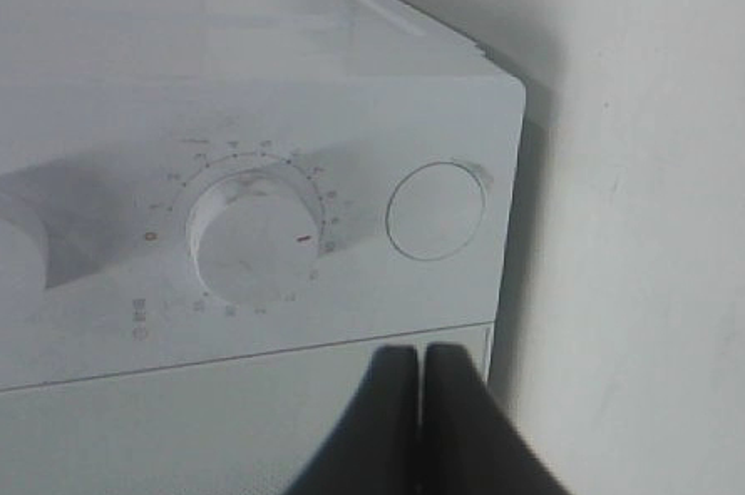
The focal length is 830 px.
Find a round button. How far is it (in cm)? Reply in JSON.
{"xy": [434, 213], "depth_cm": 28.0}
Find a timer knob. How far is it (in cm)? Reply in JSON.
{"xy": [255, 239], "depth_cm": 24.2}
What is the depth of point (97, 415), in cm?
26.5
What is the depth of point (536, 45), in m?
0.303
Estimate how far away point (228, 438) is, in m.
0.286
